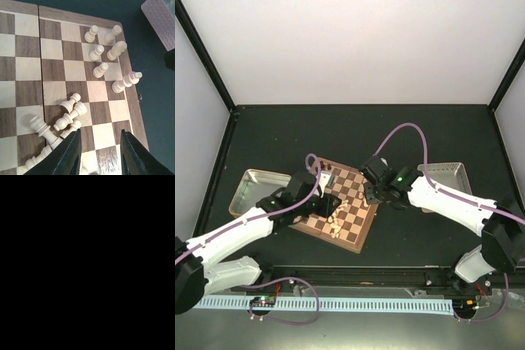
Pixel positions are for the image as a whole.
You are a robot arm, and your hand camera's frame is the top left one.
the board located at x=10, y=72 depth - 178mm.
the point at x=142, y=151 camera range - 63mm.
true distance the point at x=10, y=20 to the board located at x=10, y=72 - 70mm.
